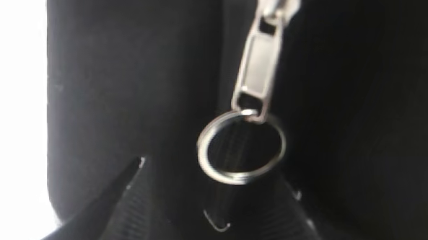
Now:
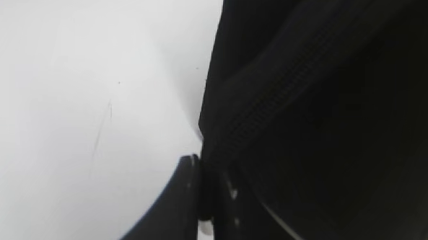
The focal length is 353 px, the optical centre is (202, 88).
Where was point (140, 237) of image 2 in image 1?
on the gripper
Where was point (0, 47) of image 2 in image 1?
out of view
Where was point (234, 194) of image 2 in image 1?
on the gripper
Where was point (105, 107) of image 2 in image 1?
out of view
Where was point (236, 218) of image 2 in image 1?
on the gripper
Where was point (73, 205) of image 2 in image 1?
out of view
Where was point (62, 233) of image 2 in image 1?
out of view
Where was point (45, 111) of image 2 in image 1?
out of view
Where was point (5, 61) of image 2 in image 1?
out of view
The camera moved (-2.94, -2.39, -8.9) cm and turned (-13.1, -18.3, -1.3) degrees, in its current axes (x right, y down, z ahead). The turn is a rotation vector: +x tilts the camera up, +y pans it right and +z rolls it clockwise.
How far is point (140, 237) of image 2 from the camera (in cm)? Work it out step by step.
Same point in image 1: it moves with the camera, so can't triangulate
Depth by eye ~ 7.3 cm
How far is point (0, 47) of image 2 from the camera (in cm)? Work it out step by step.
Same point in image 1: out of view, so can't triangulate
Depth by eye ~ 30.0 cm
